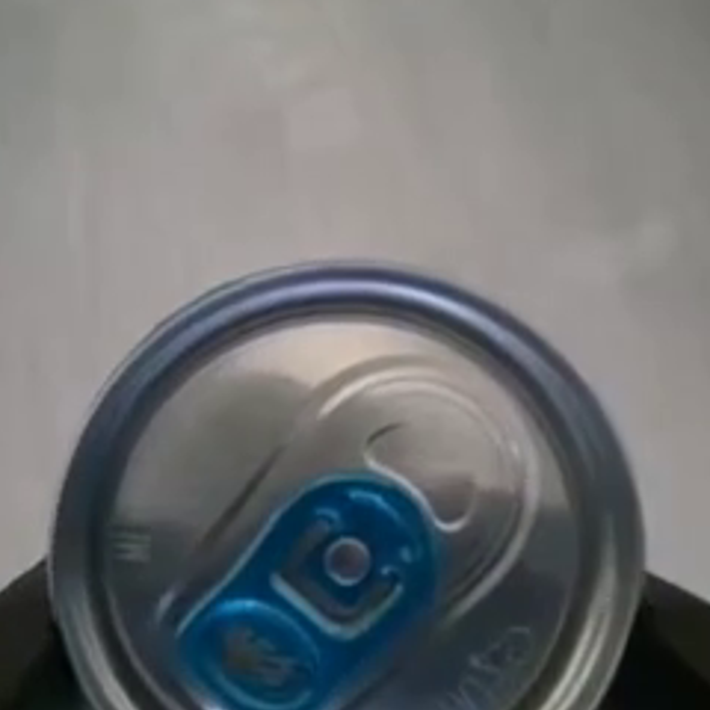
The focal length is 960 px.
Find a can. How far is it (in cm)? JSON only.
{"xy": [347, 572], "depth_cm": 7.4}
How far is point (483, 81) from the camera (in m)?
0.278
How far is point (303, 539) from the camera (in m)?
0.075
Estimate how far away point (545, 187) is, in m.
0.268
